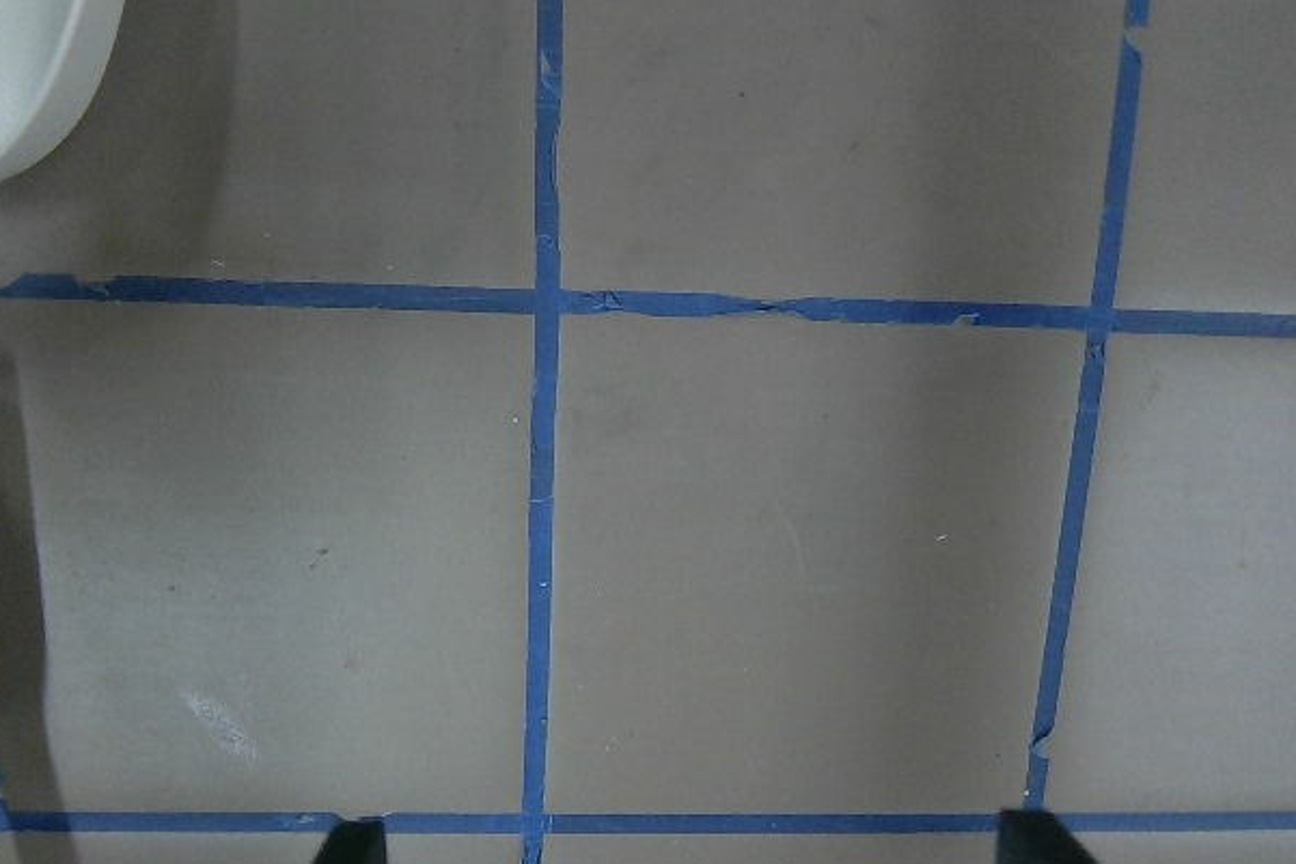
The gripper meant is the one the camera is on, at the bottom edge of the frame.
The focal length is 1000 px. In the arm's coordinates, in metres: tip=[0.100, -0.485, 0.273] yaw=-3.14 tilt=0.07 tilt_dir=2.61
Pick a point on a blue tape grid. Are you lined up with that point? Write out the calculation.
Blue tape grid: at (542, 498)
Spot straight below the gripper: (603, 519)
Offset right in the image ≈ -0.026 m
Offset up in the image ≈ 0.011 m
Image right, in the arm's axes = (cos(yaw), sin(yaw)) = (cos(-3.14), sin(-3.14)) = (-1.000, -0.002)
Image up, in the arm's axes = (-sin(yaw), cos(yaw)) = (0.002, -1.000)
Move = offset right × image right + offset up × image up = -0.026 × (-1.000, -0.002) + 0.011 × (0.002, -1.000) = (0.026, -0.011) m
Target = tip + move = (0.100, -0.485) + (0.026, -0.011) = (0.126, -0.496) m
Distance to move = √(0.026² + (-0.011)²) = 0.028 m
Lined up (within 0.02 m)? 0.028 ≥ 0.02, so no
